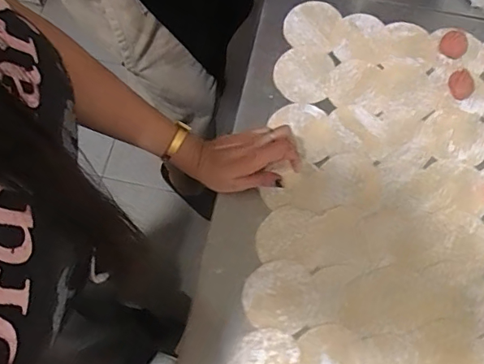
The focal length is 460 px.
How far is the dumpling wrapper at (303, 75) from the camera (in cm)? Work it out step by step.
Endpoints: (273, 68), (334, 68)
Physical span ≈ 8.2 cm
Span in the image = 334 − 273 = 61 px
Depth = focal length × physical span / span in the image = 460 × 8.2 / 61 = 61.8 cm
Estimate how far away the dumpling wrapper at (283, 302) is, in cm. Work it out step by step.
Endpoints: (286, 260), (286, 333)
Physical span ≈ 8.3 cm
Span in the image = 333 − 260 = 73 px
Depth = focal length × physical span / span in the image = 460 × 8.3 / 73 = 52.3 cm
